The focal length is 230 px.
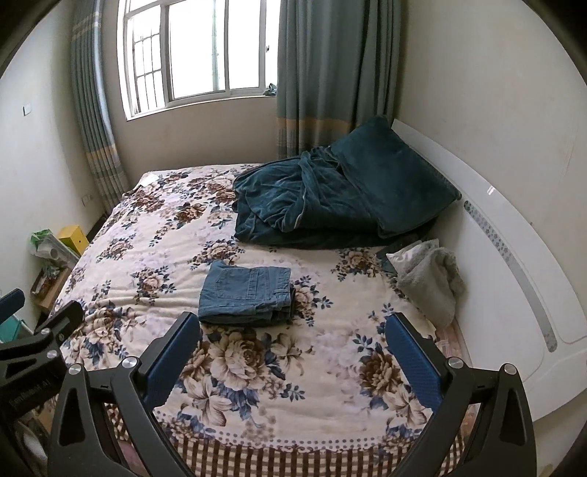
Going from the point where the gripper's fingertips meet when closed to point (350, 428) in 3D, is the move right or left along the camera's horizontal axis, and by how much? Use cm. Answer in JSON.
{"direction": "right", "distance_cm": 18.0}

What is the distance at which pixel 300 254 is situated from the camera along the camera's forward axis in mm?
1018

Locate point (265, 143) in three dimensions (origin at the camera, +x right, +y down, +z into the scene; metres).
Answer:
(-0.224, -0.915, 1.826)

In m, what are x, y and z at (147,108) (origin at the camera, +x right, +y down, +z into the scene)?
(-1.529, -1.489, 1.701)

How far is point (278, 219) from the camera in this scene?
105.7 centimetres

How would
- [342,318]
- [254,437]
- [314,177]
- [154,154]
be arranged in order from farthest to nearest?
[154,154], [314,177], [342,318], [254,437]

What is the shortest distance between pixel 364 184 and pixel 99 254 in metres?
1.545

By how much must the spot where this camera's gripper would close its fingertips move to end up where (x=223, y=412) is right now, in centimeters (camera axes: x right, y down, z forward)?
(-20.2, 45.4, 39.1)

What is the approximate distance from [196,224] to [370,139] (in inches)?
44.47

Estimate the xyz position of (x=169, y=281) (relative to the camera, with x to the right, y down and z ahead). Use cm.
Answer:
(-52.2, 14.4, 86.5)

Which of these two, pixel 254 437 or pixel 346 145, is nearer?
pixel 254 437

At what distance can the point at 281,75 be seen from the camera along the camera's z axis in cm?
134.6

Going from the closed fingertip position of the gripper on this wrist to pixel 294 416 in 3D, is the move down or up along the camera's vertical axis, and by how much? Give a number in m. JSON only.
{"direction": "down", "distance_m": 0.465}

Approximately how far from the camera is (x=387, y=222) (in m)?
0.993

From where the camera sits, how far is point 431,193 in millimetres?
919

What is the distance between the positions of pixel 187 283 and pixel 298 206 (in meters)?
0.614

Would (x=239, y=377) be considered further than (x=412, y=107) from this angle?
No

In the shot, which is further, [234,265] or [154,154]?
[154,154]

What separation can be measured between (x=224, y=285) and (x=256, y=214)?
1.480 ft

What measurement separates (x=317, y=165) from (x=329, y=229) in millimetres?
462

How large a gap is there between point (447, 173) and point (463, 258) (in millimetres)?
466

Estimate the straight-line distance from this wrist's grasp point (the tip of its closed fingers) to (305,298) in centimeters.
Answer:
74.3

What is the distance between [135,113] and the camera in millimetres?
1669

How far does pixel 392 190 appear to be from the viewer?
3.394 ft

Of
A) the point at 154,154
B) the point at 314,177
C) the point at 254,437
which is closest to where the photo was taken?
the point at 254,437

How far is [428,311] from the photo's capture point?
0.772m

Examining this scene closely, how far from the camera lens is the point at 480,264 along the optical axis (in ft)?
2.338
